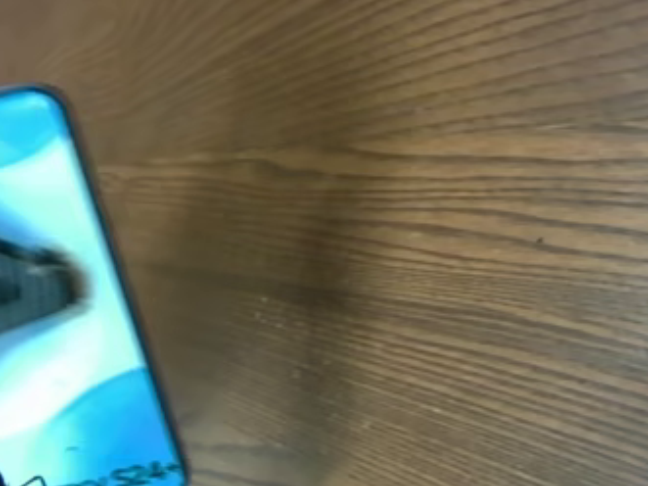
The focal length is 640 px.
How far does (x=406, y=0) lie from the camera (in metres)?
0.299

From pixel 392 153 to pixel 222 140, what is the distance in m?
0.144

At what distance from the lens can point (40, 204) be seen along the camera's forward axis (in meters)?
0.204

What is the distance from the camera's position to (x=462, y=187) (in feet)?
0.875

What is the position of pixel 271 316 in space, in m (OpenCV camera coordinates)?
(-0.029, 0.041, 0.353)

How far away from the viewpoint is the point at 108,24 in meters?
0.539

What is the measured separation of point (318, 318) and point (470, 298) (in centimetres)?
9.3

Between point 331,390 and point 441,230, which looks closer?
point 441,230

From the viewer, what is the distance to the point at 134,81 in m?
0.498

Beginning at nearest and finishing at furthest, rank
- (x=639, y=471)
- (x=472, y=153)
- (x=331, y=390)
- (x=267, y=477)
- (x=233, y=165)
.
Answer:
(x=639, y=471), (x=472, y=153), (x=331, y=390), (x=267, y=477), (x=233, y=165)

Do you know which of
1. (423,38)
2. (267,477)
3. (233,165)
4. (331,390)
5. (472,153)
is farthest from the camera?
(233,165)

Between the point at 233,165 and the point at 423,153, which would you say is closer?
the point at 423,153

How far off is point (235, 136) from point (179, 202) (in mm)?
72

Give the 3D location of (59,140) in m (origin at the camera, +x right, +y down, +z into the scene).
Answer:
(-0.081, -0.032, 0.199)

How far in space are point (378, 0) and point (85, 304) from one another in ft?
0.657

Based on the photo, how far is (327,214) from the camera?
32.6 cm

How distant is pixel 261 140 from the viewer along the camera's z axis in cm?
37.2

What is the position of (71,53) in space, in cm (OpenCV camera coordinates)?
(-23.2, -17.3, 59.7)

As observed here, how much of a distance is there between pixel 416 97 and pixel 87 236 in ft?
0.516

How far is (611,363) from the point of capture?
8.48 inches

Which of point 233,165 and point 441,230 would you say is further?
point 233,165

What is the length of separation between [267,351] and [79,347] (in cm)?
14.7

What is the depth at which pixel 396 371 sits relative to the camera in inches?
11.22
